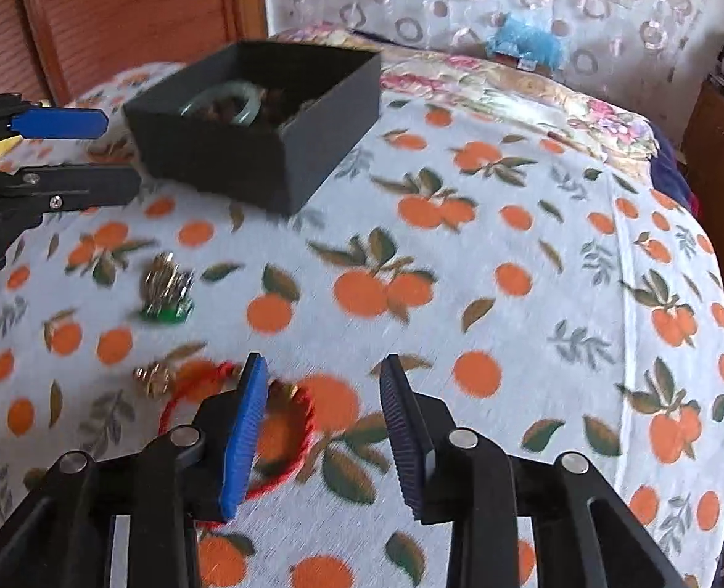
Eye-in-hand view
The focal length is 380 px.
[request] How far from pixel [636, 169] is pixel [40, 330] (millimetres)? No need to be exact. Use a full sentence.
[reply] Measured in 3D, the distance from pixel [40, 330] to pixel [636, 169] is 1192 mm.
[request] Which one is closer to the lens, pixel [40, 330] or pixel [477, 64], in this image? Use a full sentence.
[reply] Pixel [40, 330] and pixel [477, 64] differ in depth, and the closer of them is pixel [40, 330].
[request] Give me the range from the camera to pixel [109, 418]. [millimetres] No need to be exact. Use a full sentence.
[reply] In this image, the depth of pixel [109, 418] is roughly 130 mm.
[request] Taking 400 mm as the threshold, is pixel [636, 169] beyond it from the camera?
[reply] Yes.
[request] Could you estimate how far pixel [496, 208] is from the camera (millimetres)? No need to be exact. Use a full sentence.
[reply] The distance between the lens and pixel [496, 208] is 213 mm.
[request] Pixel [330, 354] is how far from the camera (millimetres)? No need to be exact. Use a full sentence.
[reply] The depth of pixel [330, 354] is 155 mm.
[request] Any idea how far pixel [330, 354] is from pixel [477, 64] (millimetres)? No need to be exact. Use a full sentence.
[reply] From pixel [330, 354] to pixel [477, 64] it is 1299 mm.
